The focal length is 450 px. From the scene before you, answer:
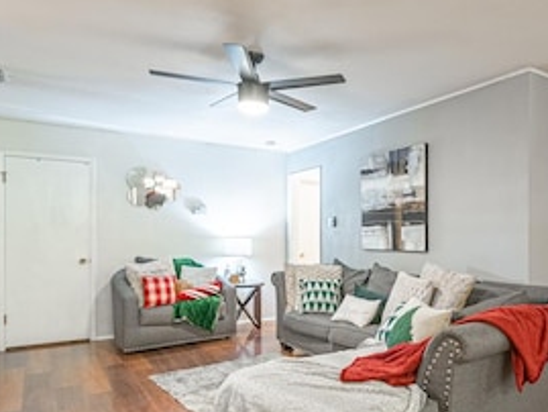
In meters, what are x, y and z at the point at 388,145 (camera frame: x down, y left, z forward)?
(-0.61, -1.26, 4.61)

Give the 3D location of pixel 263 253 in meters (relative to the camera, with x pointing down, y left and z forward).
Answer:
(0.71, 0.02, 6.51)

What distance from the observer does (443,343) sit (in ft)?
6.28

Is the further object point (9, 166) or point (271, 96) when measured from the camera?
point (9, 166)

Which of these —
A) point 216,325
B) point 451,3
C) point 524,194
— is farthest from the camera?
point 216,325

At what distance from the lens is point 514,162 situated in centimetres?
322

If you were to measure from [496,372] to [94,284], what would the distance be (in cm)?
470

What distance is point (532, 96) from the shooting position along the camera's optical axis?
10.4 feet

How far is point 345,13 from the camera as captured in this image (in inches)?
103

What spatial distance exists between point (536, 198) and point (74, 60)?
3559mm

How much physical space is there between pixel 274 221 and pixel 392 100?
2.94m

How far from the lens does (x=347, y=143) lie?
208 inches

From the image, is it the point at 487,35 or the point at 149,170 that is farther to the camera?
the point at 149,170

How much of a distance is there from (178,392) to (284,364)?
4.81ft

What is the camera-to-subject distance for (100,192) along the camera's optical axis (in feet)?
18.9

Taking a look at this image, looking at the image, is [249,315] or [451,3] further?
[249,315]

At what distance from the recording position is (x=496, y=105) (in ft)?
11.2

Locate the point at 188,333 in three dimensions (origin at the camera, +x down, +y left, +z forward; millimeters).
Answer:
(1397, 811, 5087)

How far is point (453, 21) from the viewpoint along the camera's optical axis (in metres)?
2.58

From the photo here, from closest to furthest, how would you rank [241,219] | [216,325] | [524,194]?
[524,194]
[216,325]
[241,219]

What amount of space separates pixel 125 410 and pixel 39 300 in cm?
260

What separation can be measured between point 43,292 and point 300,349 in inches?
115

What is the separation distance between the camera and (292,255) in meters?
6.66
